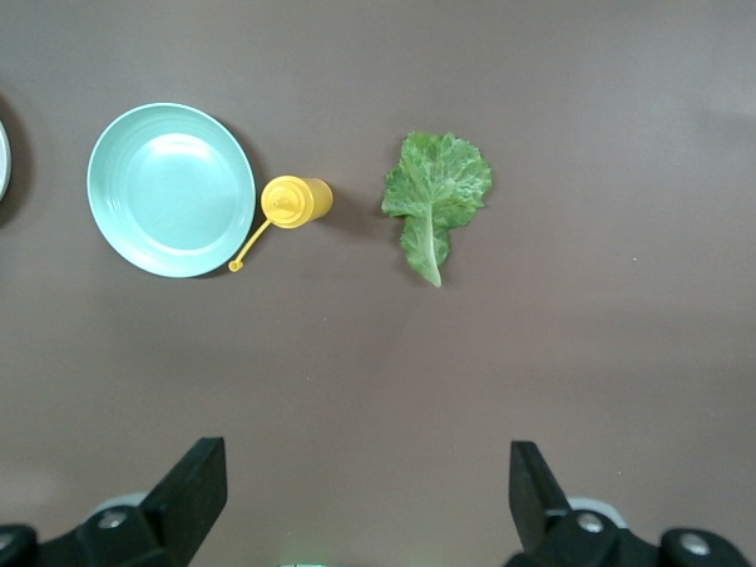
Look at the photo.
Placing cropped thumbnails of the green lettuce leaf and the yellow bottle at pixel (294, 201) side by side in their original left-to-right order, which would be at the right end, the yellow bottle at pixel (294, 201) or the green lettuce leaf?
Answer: the green lettuce leaf
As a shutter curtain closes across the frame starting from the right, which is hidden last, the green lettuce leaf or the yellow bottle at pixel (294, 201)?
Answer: the yellow bottle
